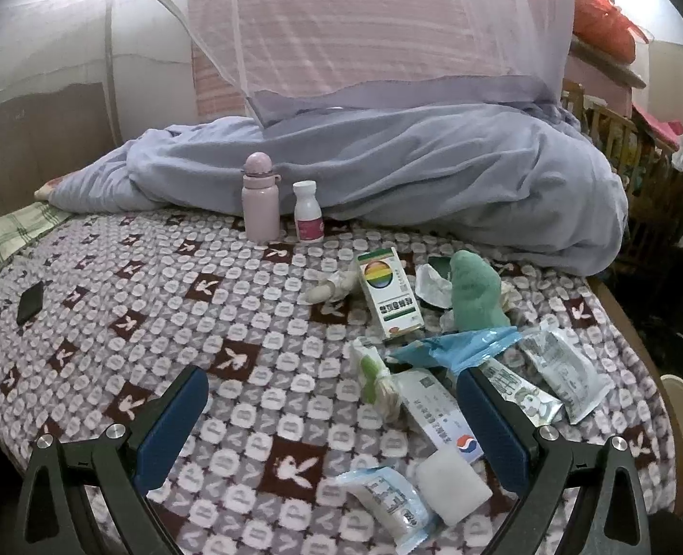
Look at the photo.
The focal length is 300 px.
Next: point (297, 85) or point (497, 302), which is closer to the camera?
point (497, 302)
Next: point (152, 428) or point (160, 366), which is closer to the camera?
point (152, 428)
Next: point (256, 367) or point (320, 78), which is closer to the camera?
point (256, 367)
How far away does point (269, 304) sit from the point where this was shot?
0.403 meters
